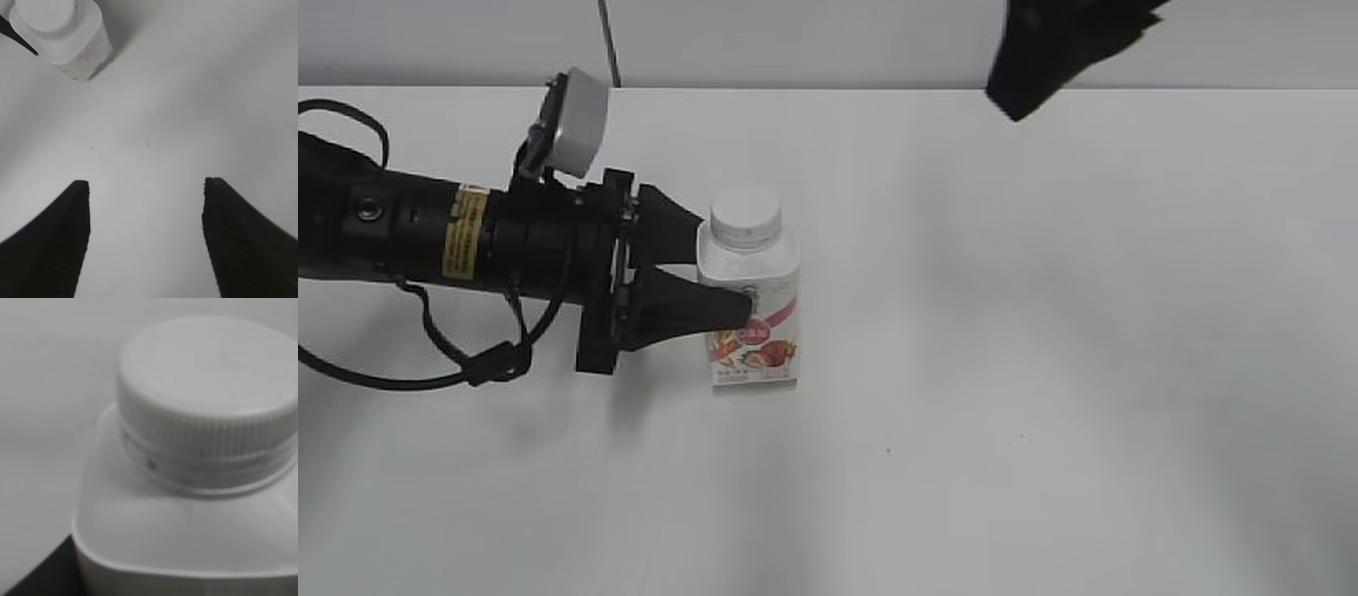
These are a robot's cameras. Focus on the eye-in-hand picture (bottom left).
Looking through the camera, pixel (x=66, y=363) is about 35.2 cm away.
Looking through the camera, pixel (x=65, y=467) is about 27.0 cm away.
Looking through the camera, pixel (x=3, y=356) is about 35.6 cm away.
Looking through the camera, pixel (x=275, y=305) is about 43.9 cm away.
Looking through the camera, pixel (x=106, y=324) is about 39.9 cm away.
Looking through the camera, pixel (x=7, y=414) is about 30.5 cm away.
